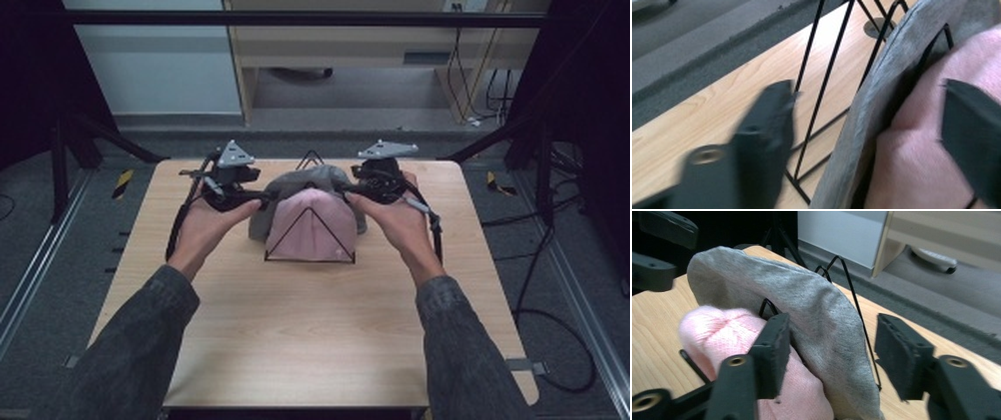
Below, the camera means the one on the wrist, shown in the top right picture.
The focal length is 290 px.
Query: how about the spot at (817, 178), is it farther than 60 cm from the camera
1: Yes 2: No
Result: 2: No
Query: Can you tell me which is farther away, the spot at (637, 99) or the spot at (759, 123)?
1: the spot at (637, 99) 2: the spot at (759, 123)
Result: 1: the spot at (637, 99)
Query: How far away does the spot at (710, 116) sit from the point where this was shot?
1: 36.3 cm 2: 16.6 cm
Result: 1: 36.3 cm
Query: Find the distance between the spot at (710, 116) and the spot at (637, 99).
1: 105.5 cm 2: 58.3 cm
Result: 1: 105.5 cm
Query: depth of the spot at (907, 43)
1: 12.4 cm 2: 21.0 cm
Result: 1: 12.4 cm
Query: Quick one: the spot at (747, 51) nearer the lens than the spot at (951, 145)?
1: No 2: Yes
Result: 1: No
